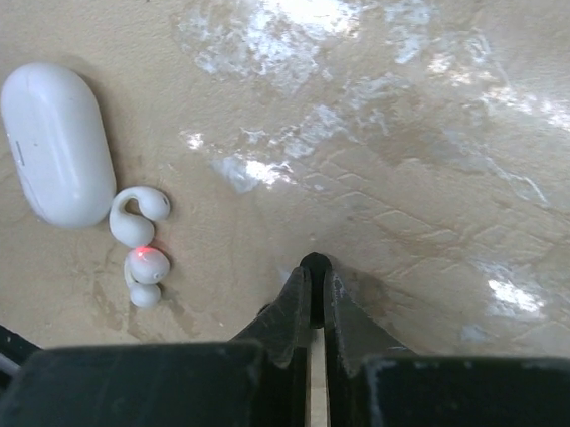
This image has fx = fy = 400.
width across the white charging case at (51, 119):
3.5 centimetres.
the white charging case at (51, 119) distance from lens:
14.9 centimetres.
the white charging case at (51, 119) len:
6.5 centimetres.
